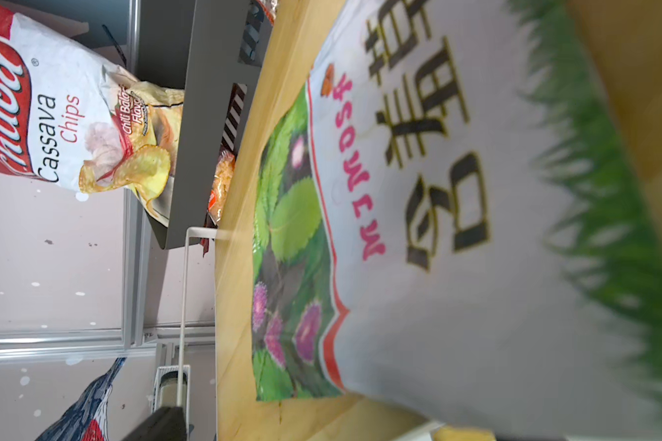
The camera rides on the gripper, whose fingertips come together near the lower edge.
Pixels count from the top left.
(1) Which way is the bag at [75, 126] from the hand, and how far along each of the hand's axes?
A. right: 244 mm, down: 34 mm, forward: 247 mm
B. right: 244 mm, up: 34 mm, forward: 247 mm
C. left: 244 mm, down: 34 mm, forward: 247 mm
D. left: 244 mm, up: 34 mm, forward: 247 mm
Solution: D
